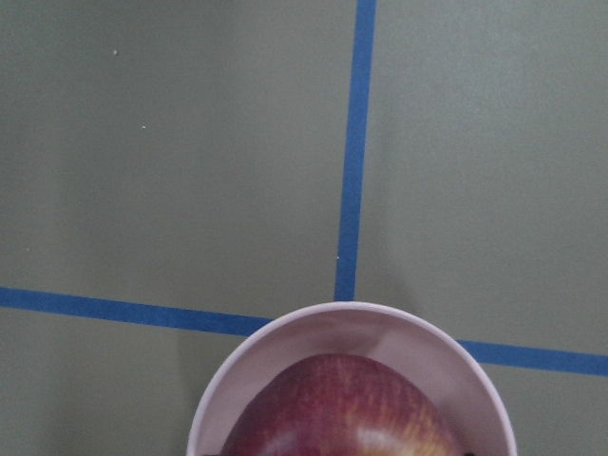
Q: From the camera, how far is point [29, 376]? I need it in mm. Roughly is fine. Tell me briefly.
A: 222 mm or so.
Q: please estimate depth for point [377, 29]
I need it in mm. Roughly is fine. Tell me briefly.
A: Maybe 227 mm.
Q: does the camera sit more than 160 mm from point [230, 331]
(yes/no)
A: yes
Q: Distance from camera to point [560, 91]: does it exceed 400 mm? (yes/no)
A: no
